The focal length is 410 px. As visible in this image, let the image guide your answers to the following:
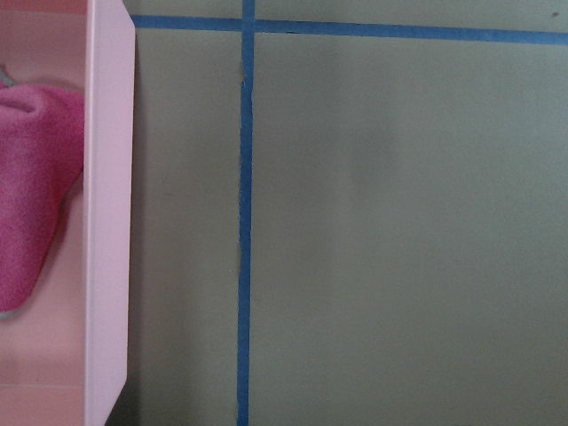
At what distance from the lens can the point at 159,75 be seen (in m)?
0.334

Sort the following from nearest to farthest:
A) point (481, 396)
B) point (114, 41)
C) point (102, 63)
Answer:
1. point (102, 63)
2. point (114, 41)
3. point (481, 396)

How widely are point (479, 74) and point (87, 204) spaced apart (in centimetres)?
32.0

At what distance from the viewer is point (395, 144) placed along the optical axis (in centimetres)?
34.7

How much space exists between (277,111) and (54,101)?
16.7 centimetres

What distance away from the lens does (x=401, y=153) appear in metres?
0.348

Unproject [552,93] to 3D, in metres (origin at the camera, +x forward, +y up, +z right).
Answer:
(0.351, 0.102, 0.230)

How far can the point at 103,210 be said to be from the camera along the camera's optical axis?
26.3cm

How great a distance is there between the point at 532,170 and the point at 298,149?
0.666 feet

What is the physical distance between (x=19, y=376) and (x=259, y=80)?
1.033 feet

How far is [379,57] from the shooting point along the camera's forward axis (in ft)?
1.125

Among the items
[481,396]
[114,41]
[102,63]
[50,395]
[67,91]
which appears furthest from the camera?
[481,396]

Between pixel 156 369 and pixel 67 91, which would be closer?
pixel 67 91

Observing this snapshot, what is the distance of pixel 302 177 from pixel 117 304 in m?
0.175

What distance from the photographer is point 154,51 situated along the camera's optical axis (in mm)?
333

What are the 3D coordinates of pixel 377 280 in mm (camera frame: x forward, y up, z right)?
(352, -59, 79)

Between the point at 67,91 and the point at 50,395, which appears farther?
the point at 50,395

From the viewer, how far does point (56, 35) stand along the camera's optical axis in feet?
1.070

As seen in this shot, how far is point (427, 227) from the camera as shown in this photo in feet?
1.155

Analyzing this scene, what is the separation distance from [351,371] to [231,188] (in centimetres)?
18.8

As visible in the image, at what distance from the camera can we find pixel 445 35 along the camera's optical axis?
1.130ft

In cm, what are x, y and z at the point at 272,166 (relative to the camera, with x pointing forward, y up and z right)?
(34.3, 3.8, -1.0)

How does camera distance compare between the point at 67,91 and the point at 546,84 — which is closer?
the point at 67,91
